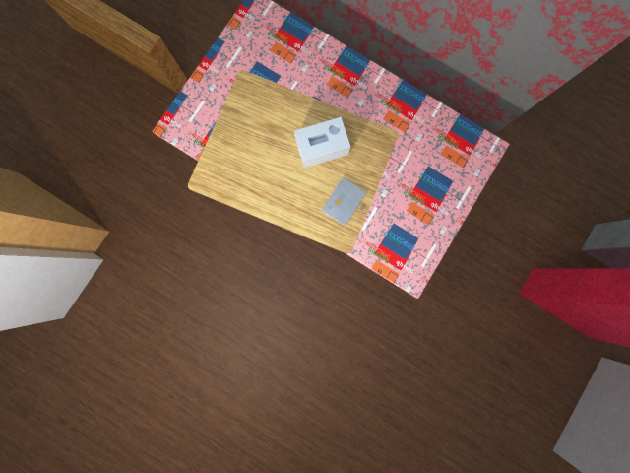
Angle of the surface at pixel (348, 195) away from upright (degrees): 90°
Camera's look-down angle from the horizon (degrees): 85°
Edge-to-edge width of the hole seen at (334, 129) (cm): 3.2 cm
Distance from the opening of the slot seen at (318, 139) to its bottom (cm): 3.2 cm
